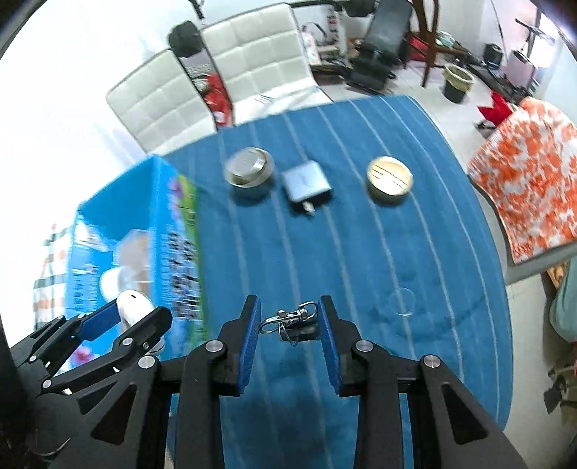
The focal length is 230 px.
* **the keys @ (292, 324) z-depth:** 0.14 m
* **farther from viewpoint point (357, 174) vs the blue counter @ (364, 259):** point (357, 174)
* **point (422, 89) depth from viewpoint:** 1.32 m
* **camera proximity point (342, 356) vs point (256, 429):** point (342, 356)
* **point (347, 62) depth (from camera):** 1.43 m
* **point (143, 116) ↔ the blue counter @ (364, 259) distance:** 1.11 m
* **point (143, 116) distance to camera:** 0.81 m
